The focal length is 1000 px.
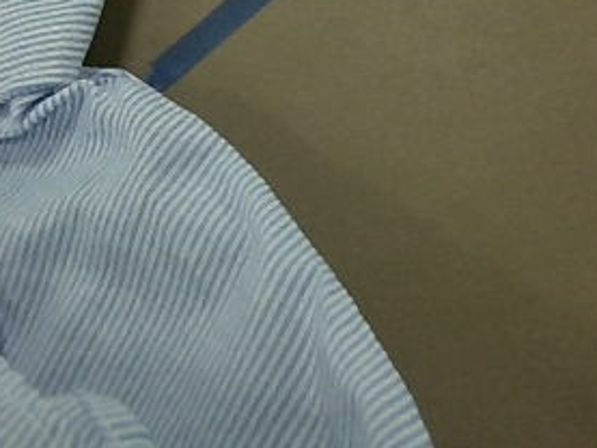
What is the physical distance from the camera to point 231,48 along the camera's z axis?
0.944 feet

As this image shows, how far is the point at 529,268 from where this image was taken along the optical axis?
0.242 metres

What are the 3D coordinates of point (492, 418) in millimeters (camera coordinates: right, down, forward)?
(45, 45, 236)

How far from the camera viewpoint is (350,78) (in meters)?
0.272

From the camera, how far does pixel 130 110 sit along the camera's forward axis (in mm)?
276

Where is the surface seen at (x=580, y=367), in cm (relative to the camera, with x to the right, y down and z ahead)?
(6.5, 3.3, 23.3)

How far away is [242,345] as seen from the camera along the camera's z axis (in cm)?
23.9

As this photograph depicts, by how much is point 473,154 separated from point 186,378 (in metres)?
0.091

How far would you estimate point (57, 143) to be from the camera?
278 mm

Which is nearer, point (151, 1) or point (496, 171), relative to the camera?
point (496, 171)

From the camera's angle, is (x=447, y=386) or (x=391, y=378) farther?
(x=447, y=386)

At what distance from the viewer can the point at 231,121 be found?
0.915 feet

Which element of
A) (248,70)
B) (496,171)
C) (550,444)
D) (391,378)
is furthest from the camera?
(248,70)

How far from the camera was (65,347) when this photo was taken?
0.823 ft

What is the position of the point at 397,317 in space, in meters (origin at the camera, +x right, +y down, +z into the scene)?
(0.024, 0.023, 0.249)

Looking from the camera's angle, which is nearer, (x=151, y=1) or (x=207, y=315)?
(x=207, y=315)

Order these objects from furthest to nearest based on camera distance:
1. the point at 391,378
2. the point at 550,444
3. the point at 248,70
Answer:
the point at 248,70
the point at 550,444
the point at 391,378

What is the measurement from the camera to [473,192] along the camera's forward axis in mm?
252

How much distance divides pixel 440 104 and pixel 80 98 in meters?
0.101

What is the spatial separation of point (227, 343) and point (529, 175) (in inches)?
3.35

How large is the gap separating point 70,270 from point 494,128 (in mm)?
115

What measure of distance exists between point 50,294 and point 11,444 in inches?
2.81

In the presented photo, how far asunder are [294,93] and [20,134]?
0.078 meters
